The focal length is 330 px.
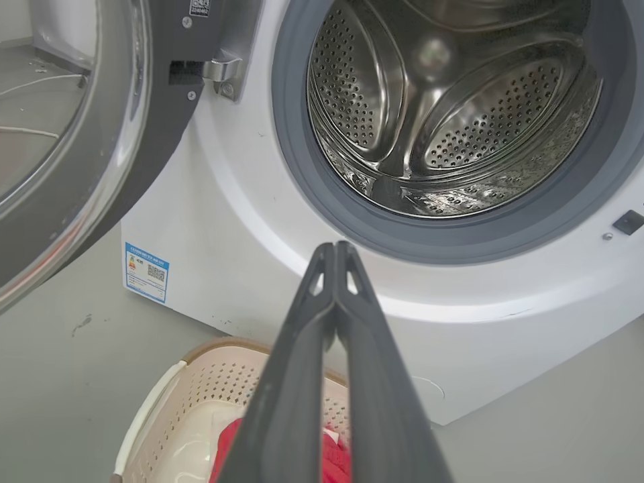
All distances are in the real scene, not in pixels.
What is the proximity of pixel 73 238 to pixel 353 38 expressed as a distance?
58.9 cm

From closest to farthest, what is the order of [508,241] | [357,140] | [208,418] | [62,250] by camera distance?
[62,250]
[508,241]
[208,418]
[357,140]

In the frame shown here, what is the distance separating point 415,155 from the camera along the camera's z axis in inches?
28.12

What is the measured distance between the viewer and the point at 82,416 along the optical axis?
0.453 m

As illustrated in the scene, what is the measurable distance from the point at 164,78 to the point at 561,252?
1.351 feet

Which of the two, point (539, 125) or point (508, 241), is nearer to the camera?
point (508, 241)

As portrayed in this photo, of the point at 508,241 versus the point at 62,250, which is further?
the point at 508,241

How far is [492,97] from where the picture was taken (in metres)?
0.614

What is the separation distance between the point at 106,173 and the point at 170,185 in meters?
0.235

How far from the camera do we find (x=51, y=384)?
466 mm

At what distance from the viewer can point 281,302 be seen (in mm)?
480

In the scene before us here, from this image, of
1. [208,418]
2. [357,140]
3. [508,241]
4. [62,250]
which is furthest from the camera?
[357,140]

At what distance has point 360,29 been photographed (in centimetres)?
58.7

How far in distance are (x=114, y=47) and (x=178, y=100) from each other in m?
0.123

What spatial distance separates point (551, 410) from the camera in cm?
73.5

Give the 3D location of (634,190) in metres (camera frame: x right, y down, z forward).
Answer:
(0.292, -0.047, 0.285)

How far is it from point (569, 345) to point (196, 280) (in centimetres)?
51.0

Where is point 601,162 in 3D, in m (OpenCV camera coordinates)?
(0.256, -0.072, 0.282)

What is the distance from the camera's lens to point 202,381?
0.458 m

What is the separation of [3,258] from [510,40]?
0.724 m

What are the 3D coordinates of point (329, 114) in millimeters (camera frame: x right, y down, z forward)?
(16, -273, 708)

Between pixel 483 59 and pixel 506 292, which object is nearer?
pixel 506 292

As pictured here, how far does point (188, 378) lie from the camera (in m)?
0.423
